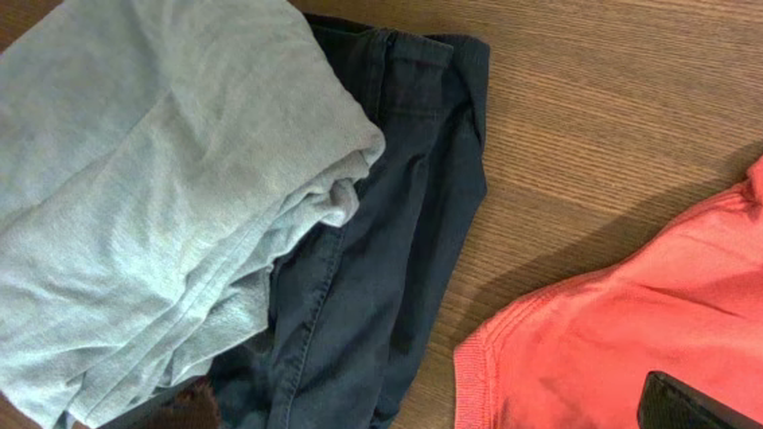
**Question:** Is the pale grey garment at (148,202) found to the left or right of the dark navy garment at (364,269) in this wrist-cam image?
**Answer:** left

**Question:** Toward the dark navy garment at (364,269), does the pale grey garment at (148,202) need to move up or down in the image?
**Answer:** down

